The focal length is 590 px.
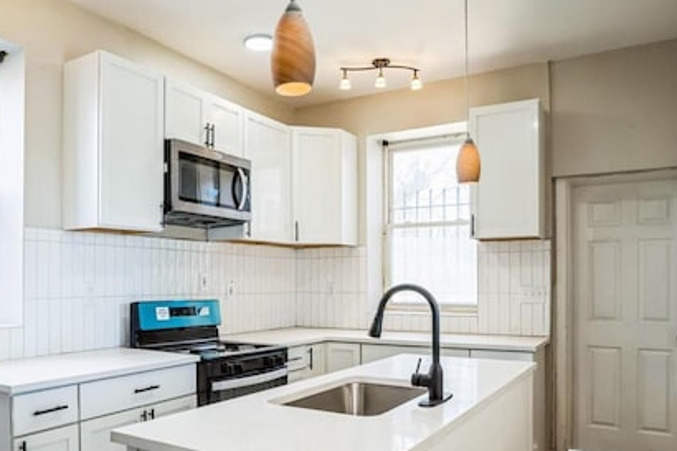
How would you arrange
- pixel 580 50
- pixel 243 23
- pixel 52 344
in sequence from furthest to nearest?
pixel 580 50 → pixel 243 23 → pixel 52 344

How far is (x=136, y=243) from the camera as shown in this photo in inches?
134

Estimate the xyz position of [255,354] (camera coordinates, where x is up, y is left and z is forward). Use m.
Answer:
(-0.75, 0.49, 3.33)

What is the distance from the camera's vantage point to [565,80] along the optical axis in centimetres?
429

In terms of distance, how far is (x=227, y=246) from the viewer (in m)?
4.18

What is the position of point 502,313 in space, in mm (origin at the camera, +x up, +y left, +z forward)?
(-631, -1149, 4292)

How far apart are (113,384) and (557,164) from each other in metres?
3.26

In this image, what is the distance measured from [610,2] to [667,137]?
3.42 feet

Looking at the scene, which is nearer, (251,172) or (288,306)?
(251,172)

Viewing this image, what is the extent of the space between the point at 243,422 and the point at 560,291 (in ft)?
10.6

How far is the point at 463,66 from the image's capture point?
4.35 meters

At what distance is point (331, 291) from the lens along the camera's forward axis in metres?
4.89

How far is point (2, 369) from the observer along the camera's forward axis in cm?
235

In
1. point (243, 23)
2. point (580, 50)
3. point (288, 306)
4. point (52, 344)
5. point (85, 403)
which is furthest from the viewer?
point (288, 306)

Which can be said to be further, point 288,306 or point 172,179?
point 288,306

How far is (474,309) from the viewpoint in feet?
14.7

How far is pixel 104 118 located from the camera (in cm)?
289

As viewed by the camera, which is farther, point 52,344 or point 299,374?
point 299,374

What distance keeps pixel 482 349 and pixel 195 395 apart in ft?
5.78

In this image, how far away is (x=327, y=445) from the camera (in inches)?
51.6

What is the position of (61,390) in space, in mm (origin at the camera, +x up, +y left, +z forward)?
(-669, 1123, 2225)

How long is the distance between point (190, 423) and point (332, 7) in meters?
2.56

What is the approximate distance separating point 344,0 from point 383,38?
0.58 m
